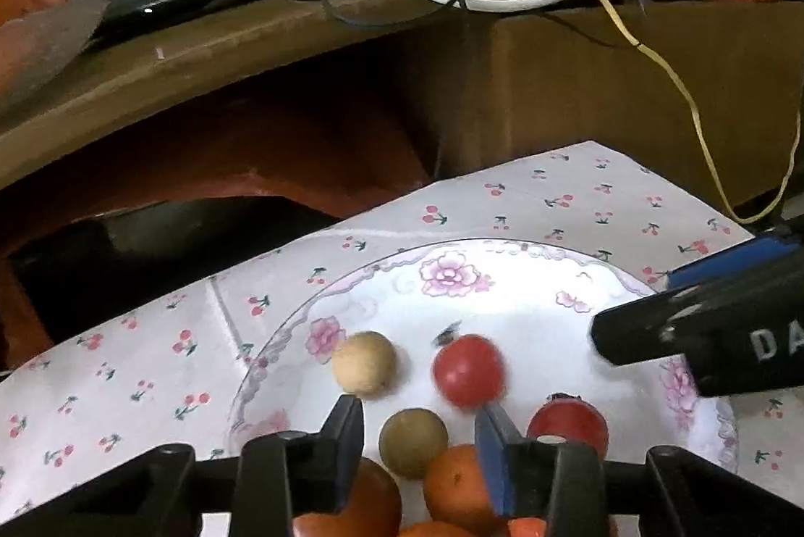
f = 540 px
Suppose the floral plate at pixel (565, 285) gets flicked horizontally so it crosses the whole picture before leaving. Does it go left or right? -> Left
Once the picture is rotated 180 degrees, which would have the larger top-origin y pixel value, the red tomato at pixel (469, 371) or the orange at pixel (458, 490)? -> The red tomato
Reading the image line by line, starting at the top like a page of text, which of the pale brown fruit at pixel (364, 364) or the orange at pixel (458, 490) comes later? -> The orange
